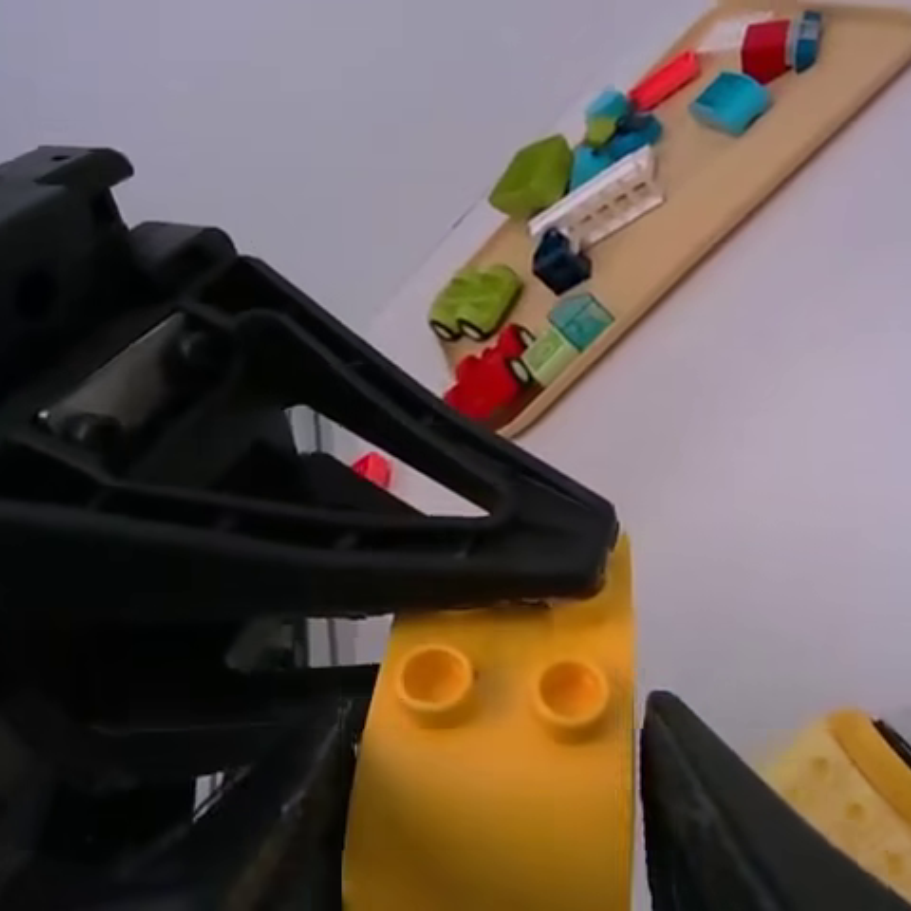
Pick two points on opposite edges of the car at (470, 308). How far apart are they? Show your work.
Physical size: about 8.0 cm
Endpoints: (445, 339), (505, 266)
Apparent size = sqrt((505 - 445)^2 + (339 - 266)^2) = 94 px
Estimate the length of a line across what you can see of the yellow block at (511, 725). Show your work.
Physical size: about 3.1 cm
Endpoints: (367, 725), (632, 725)
Apparent size = 632 - 367 = 265 px
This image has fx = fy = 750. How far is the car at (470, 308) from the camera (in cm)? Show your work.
Depth = focal length * physical size / apparent size = 750 * 8.0 / 94 = 63.8 cm
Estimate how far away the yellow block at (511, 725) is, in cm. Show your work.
Depth = focal length * physical size / apparent size = 750 * 3.1 / 265 = 8.8 cm
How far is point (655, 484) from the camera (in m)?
0.401
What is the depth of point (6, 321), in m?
0.106
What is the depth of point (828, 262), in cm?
39.9
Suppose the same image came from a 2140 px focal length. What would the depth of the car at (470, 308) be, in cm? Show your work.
Depth = focal length * physical size / apparent size = 2140 * 8.0 / 94 = 182.1 cm
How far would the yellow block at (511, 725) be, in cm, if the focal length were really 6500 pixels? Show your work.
Depth = focal length * physical size / apparent size = 6500 * 3.1 / 265 = 76.0 cm
